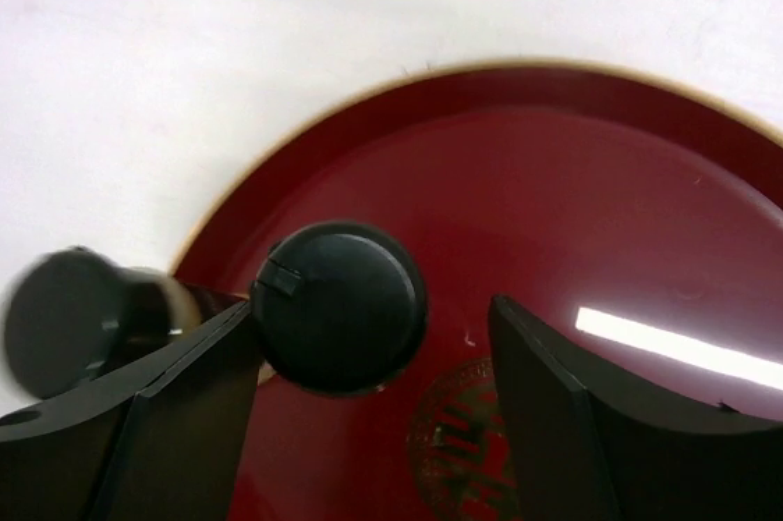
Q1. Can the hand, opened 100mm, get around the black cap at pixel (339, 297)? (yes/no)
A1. yes

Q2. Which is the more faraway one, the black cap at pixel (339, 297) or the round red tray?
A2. round red tray

